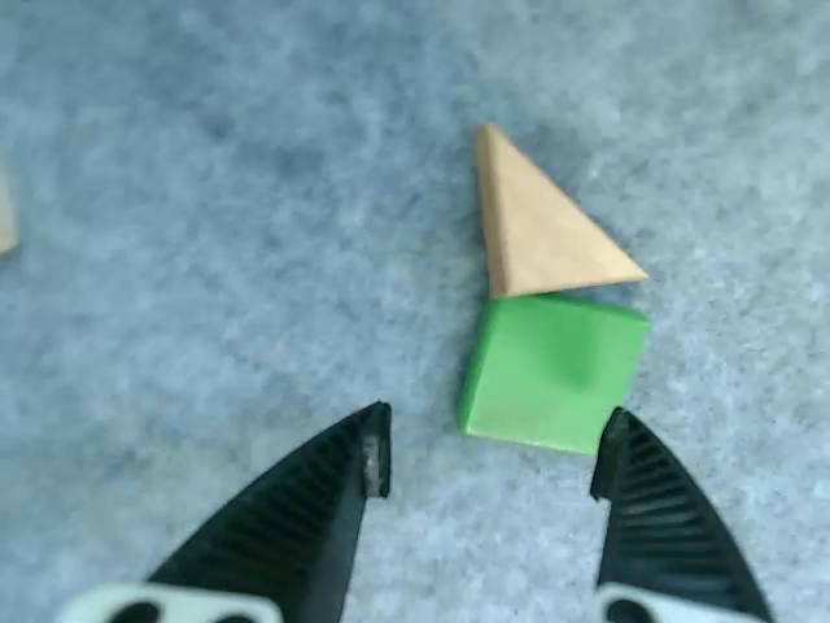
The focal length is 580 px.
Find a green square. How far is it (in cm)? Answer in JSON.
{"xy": [554, 362], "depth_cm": 12.9}
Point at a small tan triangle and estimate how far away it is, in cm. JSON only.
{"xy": [546, 247], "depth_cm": 12.1}
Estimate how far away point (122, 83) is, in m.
0.115
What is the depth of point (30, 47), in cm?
11.2
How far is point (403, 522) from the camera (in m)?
0.151
